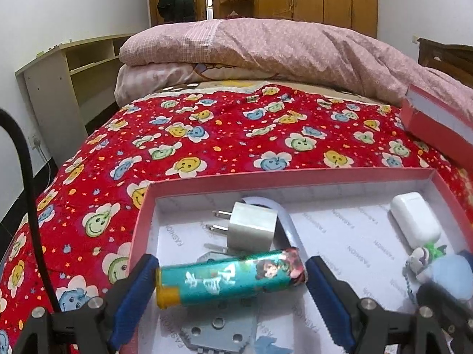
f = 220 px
Compared to 2 inches, is the teal tube at pixel x=228, y=278 wider?
=> No.
